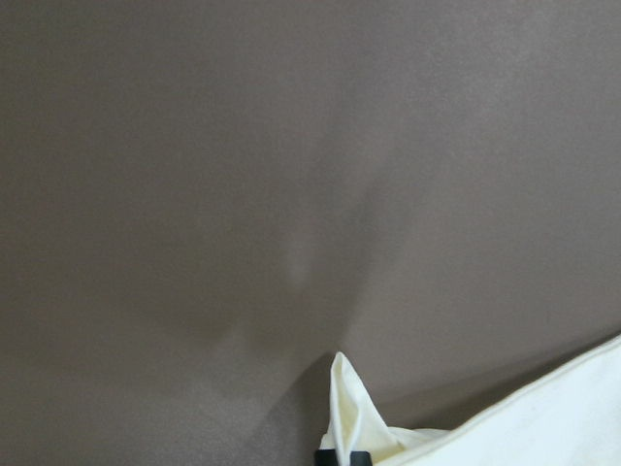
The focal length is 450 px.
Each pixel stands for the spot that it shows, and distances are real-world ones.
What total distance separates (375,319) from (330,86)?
90mm

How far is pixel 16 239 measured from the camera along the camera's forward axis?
5.57 inches

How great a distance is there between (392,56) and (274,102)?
0.047 m

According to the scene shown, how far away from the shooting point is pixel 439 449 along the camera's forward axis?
19.2 cm

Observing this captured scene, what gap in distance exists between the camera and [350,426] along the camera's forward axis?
0.170 meters

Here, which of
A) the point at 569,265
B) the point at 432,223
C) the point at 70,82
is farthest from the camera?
the point at 569,265

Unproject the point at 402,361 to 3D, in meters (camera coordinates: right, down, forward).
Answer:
(0.038, 0.052, 0.186)

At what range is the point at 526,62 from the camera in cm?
17.8

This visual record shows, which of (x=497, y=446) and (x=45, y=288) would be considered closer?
(x=45, y=288)

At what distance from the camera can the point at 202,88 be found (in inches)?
5.81

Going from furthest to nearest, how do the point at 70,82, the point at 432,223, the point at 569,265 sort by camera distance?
the point at 569,265 → the point at 432,223 → the point at 70,82

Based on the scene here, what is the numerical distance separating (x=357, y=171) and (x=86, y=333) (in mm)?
110

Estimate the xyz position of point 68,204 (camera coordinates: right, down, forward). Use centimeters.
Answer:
(-7.8, -1.0, 14.5)

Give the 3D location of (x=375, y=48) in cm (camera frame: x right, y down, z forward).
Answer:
(2.3, -6.6, 16.0)

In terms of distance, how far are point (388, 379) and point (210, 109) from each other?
0.126m

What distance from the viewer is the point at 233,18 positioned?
5.74 inches

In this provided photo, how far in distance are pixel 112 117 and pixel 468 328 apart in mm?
158

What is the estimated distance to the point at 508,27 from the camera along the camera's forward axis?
174 mm

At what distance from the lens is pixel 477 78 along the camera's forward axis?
173 mm

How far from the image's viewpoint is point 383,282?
6.91 inches

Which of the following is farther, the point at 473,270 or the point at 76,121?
the point at 473,270

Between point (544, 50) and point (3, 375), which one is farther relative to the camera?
point (544, 50)

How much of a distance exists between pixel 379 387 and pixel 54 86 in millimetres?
160
